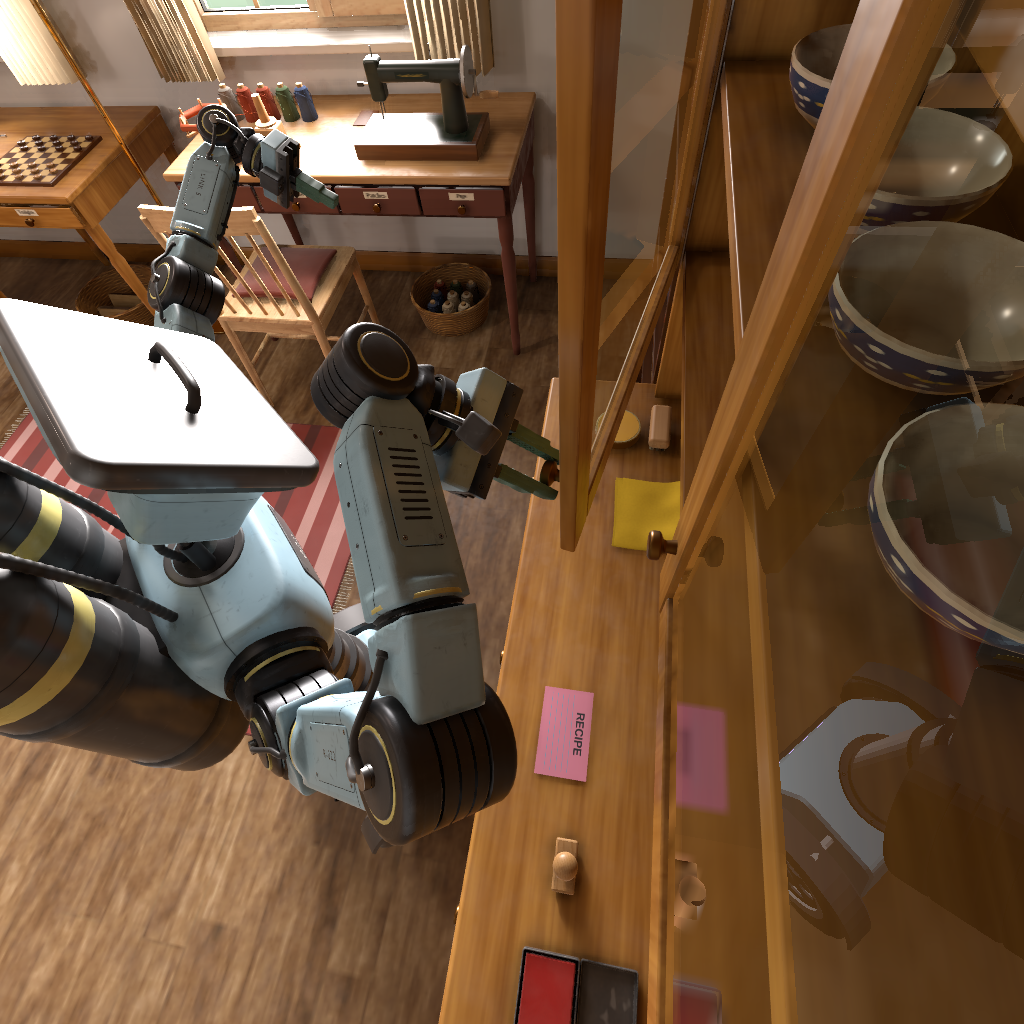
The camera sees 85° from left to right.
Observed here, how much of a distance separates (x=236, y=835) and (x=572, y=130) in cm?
186.0

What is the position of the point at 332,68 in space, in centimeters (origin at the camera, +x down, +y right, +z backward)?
(-168.5, -68.2, -212.0)

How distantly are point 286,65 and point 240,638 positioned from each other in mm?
2445

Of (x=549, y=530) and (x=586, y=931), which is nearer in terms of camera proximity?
(x=586, y=931)

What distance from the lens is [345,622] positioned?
58.28 inches

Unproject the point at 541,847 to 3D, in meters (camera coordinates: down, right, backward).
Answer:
(0.464, 0.041, -0.772)

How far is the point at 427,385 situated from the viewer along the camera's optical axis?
1.530ft

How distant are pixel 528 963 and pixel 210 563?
633 millimetres

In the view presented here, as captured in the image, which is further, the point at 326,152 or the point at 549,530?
the point at 326,152

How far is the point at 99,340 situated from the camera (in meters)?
0.544

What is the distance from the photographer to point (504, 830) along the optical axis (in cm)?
78.6

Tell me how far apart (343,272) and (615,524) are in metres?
1.660

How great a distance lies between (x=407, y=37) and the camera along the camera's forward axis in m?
1.980

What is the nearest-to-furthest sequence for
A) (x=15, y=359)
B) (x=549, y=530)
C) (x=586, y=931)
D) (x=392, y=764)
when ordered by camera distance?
(x=392, y=764), (x=15, y=359), (x=586, y=931), (x=549, y=530)

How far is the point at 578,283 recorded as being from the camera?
0.341 m

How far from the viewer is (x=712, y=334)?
2.579 ft

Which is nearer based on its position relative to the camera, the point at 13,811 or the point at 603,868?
the point at 603,868

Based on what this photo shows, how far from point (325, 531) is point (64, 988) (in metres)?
1.371

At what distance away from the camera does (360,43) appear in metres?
1.987

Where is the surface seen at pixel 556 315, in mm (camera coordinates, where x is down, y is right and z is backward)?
(-904, 205, -2568)

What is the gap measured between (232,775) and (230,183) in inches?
60.48

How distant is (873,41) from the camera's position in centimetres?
18.8

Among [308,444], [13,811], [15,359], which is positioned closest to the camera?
[15,359]
